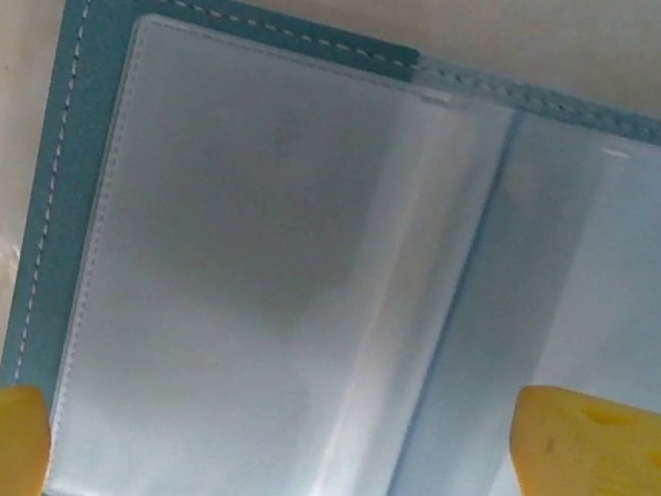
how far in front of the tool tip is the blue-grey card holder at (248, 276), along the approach Depth-wise, along the approach, the blue-grey card holder at (248, 276) lies in front of the fingers by 2.0 cm.
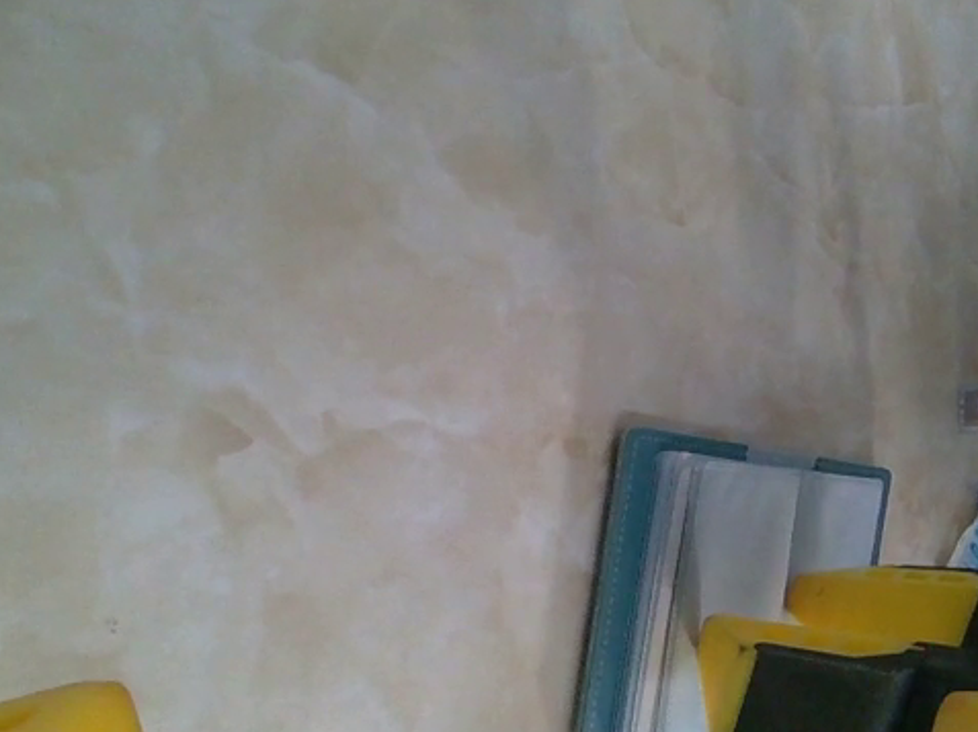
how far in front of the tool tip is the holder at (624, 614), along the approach Depth-wise, along the approach, the holder at (624, 614) lies in front of the fingers by 11.6 cm.
